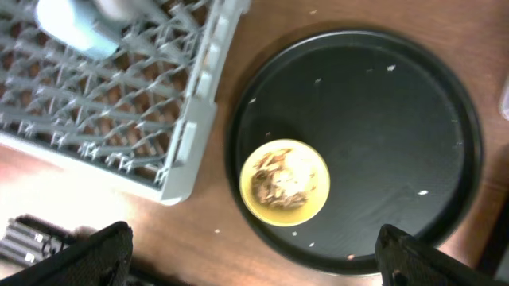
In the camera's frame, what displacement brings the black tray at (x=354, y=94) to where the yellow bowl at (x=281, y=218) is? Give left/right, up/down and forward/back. left: 11.2 centimetres, down: 18.5 centimetres and back: 1.4 centimetres
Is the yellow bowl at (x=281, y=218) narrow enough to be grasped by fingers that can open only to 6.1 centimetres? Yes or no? no
